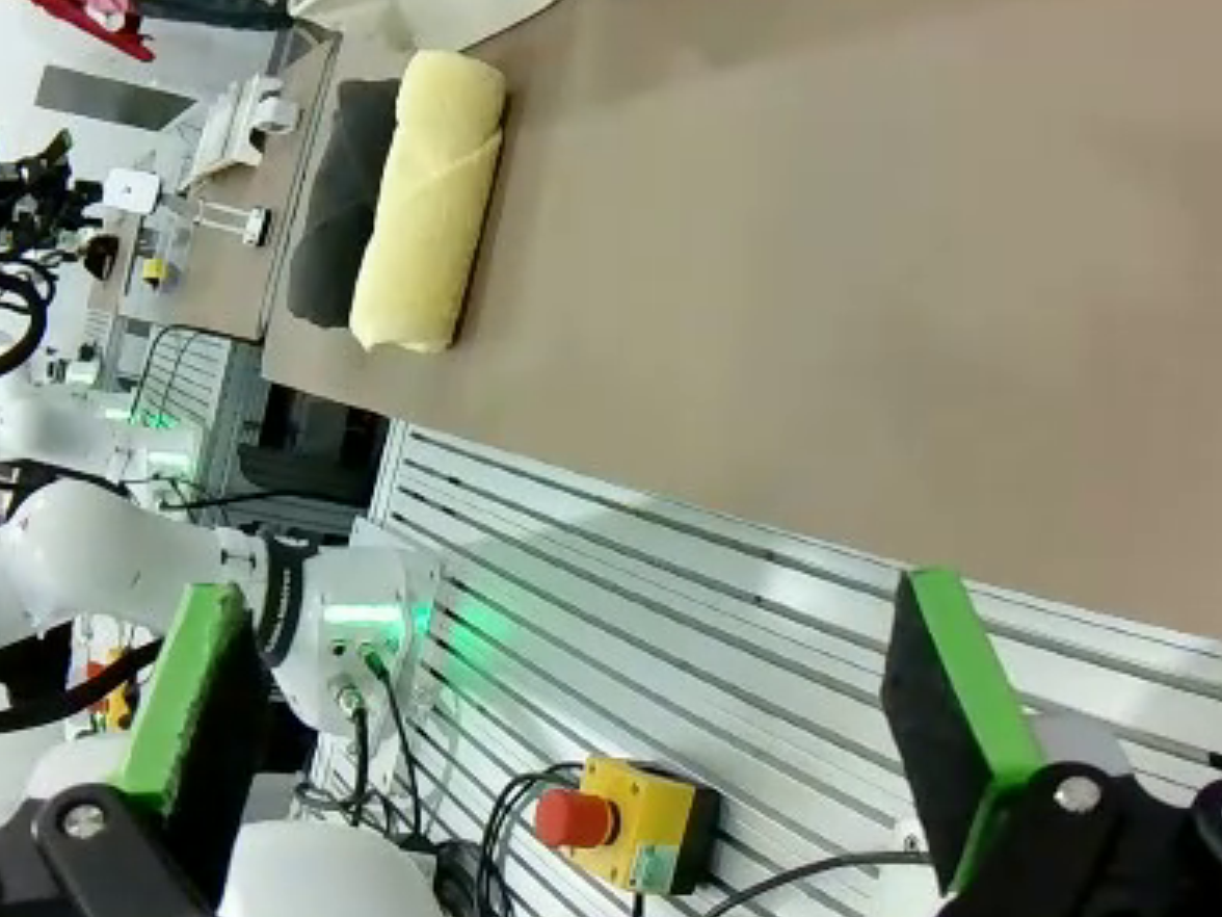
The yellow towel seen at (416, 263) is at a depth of 77.9cm.
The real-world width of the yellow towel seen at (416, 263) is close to 7.1cm.
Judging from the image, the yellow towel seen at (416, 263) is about 21.2cm long.
